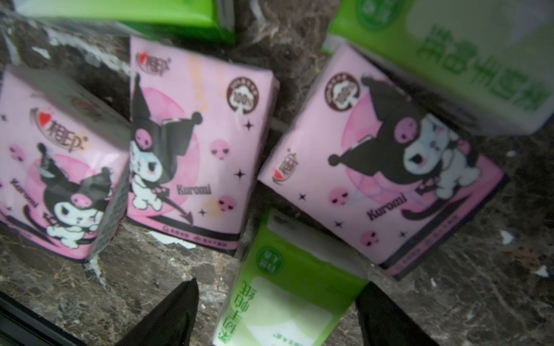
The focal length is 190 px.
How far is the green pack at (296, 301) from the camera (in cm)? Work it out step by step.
Physical size ≈ 5.0 cm
Edge pixels: (237, 273), (339, 321)
Size in pixels = √((339 − 237)² + (321 − 273)²) = 113 px
Distance from the camera = focal length × physical size / size in pixels = 190 × 5.0 / 113 = 8.4 cm
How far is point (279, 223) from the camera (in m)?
0.092
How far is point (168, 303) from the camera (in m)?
0.075
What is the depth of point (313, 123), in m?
0.065
